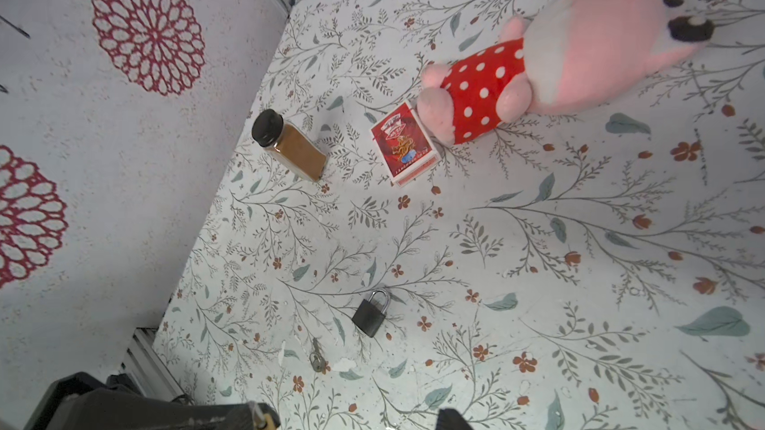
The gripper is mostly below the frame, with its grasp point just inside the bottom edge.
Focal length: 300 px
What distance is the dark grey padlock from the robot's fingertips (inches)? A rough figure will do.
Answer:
approximately 10 inches
